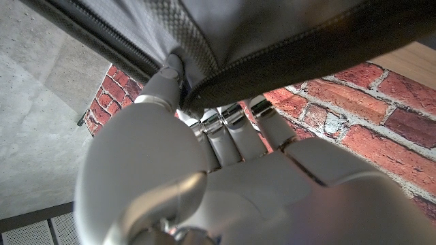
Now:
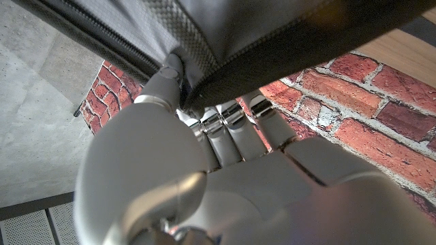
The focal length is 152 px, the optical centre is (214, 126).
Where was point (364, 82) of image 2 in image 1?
[370, 88]
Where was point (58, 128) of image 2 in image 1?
[62, 137]
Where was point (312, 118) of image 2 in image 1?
[318, 125]
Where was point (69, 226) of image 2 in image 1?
[71, 234]
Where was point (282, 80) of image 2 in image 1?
[286, 88]
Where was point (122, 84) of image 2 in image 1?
[126, 93]
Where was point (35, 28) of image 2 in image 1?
[42, 41]
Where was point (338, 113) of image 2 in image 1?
[345, 120]
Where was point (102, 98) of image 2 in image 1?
[106, 107]
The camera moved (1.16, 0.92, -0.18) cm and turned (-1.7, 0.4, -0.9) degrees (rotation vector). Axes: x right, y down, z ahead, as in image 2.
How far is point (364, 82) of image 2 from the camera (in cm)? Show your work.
Match in image 1: (370, 88)
Lens distortion: small
With the camera's turn undone = (370, 88) rotated by (1.7, -0.4, 0.9) degrees = (370, 86)
Disparity in x = 370 - 364 = 6 px, too small to triangulate
Estimated depth ≈ 36.8 cm
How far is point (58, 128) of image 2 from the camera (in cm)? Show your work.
Match in image 1: (62, 137)
Lens distortion: small
With the camera's turn undone = (62, 137) rotated by (1.7, -0.4, 0.9) degrees = (60, 130)
Disparity in x = 60 - 58 = 2 px, too small to triangulate
Estimated depth ≈ 84.7 cm
